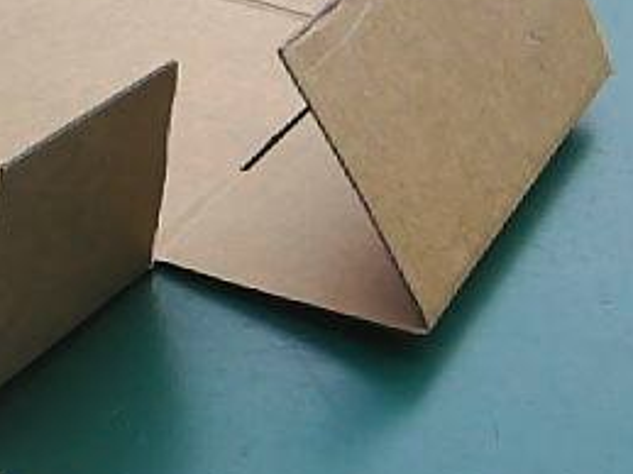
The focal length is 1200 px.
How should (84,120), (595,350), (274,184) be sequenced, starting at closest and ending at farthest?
(84,120) < (595,350) < (274,184)

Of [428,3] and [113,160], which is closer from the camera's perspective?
[113,160]

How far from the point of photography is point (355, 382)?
369 millimetres

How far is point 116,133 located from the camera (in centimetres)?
33.6

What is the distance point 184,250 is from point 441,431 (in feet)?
0.377

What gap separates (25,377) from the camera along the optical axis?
1.191ft

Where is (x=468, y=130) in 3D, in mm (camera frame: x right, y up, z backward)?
(50, 35, -402)

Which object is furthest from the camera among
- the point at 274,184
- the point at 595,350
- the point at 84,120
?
the point at 274,184

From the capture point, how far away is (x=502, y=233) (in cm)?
43.1

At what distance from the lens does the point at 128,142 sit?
346 millimetres

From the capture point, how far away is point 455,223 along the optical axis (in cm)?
39.0

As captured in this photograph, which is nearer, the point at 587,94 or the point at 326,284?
the point at 326,284

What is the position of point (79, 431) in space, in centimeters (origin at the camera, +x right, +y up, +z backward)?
(-6.9, -5.6, -34.7)

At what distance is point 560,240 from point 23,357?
191 mm

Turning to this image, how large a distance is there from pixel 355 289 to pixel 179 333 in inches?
2.40

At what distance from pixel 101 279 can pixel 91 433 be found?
5.3 cm

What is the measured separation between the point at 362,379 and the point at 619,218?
13.0cm

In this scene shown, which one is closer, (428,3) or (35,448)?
(35,448)

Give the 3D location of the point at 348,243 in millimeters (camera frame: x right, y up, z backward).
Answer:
(11, -2, -421)

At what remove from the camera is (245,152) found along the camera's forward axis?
462 mm

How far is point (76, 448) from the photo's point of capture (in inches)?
13.46

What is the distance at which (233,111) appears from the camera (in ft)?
1.590

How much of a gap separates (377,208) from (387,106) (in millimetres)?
33
